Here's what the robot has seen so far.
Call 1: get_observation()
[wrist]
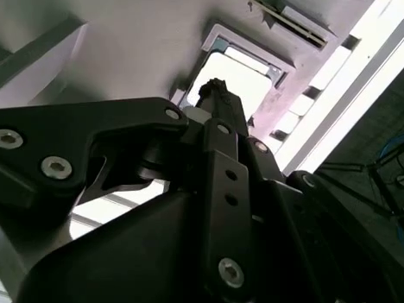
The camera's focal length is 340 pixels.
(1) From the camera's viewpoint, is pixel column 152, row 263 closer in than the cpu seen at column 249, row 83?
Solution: Yes.
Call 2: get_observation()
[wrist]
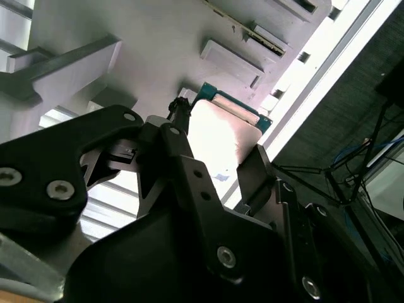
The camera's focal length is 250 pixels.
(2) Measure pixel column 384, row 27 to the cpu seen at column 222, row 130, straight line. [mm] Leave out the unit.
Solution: 1131
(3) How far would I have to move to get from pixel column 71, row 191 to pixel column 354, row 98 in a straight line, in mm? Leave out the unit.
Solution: 1265
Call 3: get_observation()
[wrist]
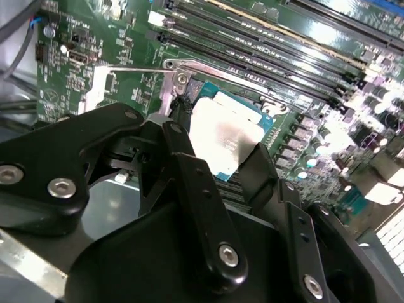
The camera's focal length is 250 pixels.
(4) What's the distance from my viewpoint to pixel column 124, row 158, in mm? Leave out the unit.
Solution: 107
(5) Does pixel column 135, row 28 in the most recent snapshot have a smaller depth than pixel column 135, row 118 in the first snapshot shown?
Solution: No.
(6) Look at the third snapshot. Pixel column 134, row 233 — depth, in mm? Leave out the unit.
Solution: 66
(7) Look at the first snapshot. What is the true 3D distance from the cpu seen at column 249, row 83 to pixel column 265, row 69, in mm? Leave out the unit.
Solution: 13
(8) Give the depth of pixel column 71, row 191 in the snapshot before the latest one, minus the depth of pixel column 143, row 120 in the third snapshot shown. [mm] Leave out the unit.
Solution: -43
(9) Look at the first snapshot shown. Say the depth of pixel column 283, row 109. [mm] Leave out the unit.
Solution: 235
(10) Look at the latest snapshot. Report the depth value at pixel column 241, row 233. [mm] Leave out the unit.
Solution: 84
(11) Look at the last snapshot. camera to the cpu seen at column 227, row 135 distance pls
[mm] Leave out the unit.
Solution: 149
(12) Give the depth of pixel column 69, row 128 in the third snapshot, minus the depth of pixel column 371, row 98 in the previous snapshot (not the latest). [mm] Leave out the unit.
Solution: -1000
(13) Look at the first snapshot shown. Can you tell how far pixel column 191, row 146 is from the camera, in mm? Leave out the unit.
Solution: 115
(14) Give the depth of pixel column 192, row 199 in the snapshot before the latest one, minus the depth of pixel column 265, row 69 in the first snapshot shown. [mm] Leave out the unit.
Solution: -128
